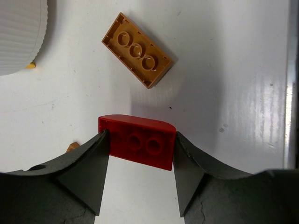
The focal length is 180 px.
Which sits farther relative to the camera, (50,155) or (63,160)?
(50,155)

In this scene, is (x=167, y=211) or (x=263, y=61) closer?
(x=263, y=61)

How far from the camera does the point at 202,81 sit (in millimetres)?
153

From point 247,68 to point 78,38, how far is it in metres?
0.165

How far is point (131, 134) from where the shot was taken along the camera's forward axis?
136mm

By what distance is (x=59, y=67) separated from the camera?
0.683 ft

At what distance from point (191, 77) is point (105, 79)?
88 mm

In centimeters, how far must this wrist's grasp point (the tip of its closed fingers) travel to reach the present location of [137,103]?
4.2

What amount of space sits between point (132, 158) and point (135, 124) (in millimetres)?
28

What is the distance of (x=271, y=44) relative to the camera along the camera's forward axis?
0.429 ft

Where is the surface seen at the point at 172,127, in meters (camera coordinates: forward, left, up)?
(0.144, -0.019, -0.011)

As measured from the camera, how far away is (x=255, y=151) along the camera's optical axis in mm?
149

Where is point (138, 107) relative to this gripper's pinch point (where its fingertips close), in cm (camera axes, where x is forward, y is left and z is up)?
(3.1, 0.4, 2.4)

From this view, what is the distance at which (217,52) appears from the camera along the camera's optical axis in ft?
0.475

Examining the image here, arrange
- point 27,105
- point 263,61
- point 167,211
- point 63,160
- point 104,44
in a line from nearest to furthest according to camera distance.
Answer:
1. point 63,160
2. point 263,61
3. point 104,44
4. point 167,211
5. point 27,105

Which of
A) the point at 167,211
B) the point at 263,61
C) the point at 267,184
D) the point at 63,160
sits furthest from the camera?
the point at 167,211

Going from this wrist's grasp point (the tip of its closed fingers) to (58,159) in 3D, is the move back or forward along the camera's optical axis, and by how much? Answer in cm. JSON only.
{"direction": "back", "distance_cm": 6.1}

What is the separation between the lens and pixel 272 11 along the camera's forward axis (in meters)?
0.127

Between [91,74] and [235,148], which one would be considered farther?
[91,74]

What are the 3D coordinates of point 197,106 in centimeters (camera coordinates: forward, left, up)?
(15.9, -4.2, 0.6)

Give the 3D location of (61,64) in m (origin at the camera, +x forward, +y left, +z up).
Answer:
(0.206, 0.099, 0.055)

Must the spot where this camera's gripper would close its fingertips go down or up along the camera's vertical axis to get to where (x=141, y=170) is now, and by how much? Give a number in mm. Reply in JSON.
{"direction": "down", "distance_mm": 43}

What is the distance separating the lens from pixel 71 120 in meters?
0.217

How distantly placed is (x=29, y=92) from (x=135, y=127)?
7.09 inches

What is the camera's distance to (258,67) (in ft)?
0.447

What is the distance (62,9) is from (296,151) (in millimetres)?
253

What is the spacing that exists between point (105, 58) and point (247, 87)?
13.2 cm
